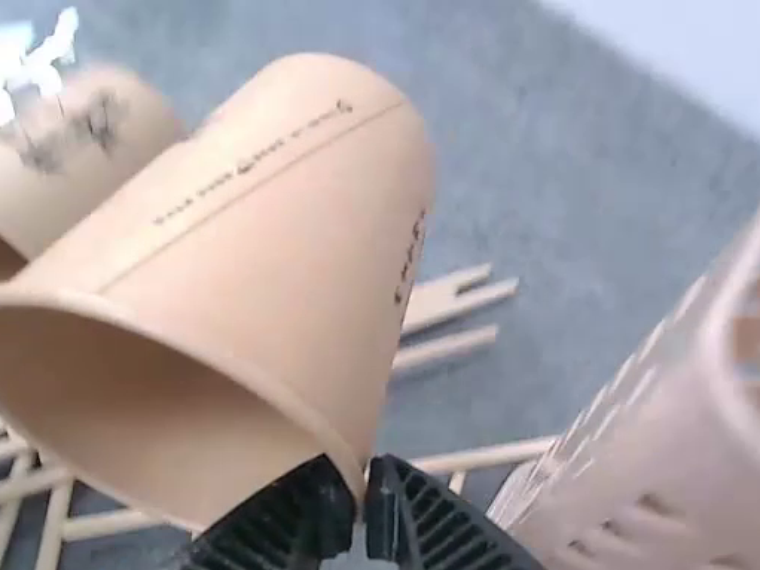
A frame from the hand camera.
**Question:** If the robot turned its wrist camera as little as possible so that the beige basket at column 702, row 509 ended up dead centre, would it turn right or left?
**Answer:** right

**Question:** Which side edge of the image, right or left, would the beige basket at column 702, row 509 reach if pushed sideways along the longest route out?
**Answer:** left

